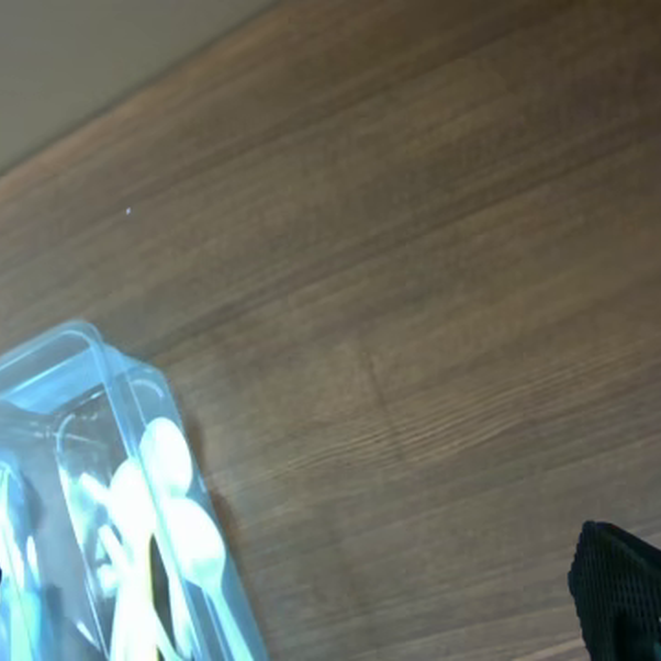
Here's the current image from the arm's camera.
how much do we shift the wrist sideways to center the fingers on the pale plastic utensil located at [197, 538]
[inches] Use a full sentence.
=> The side-to-side move that centers the gripper on the pale plastic utensil located at [197, 538] is 2.4 in left.
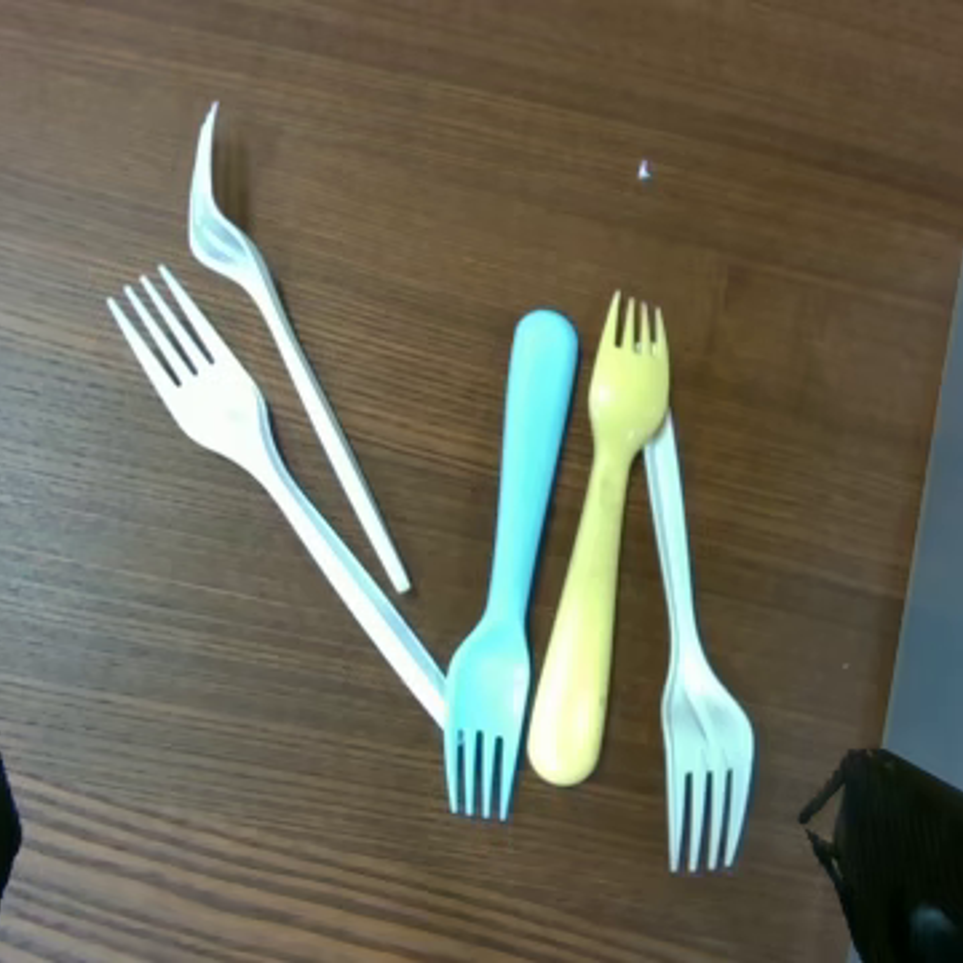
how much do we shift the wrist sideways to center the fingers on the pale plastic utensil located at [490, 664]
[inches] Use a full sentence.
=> The side-to-side move that centers the gripper on the pale plastic utensil located at [490, 664] is 0.7 in right.
